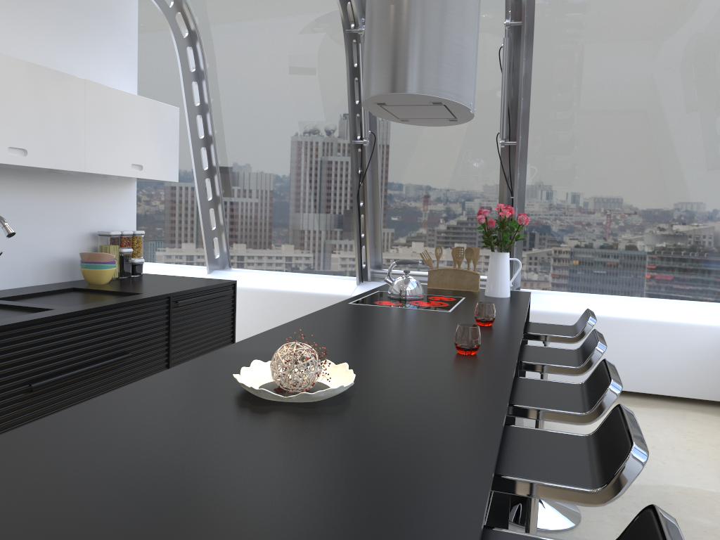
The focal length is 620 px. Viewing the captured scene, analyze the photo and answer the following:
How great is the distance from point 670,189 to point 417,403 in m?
4.10

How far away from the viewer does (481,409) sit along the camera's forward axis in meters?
1.62

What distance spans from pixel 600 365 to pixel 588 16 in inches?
131

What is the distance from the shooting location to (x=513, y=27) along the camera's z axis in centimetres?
461

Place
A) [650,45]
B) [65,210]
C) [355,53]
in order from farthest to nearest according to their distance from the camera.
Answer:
[355,53] > [650,45] > [65,210]

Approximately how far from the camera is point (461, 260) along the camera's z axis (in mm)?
4267

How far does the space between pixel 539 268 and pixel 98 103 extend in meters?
3.71

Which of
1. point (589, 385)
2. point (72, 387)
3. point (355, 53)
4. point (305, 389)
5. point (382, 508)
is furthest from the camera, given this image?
point (355, 53)

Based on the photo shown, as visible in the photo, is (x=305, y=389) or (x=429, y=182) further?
(x=429, y=182)

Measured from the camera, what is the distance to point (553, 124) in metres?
4.99

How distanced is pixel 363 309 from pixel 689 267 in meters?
3.24

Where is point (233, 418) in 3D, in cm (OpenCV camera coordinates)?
(-30, 35, 148)

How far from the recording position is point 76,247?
13.0ft

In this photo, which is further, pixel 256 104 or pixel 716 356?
pixel 256 104

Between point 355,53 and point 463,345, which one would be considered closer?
point 463,345

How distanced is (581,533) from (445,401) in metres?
1.51

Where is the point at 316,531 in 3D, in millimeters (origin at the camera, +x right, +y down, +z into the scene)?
(-68, 407, 972)

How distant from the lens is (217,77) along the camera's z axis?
18.6 ft

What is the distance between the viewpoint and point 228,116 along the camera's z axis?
5.78m

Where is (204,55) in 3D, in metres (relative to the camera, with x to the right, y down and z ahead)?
(-1.41, -1.94, 5.64)

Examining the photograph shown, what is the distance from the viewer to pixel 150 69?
5844 mm

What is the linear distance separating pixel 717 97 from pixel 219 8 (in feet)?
13.2

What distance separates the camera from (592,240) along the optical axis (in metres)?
5.23
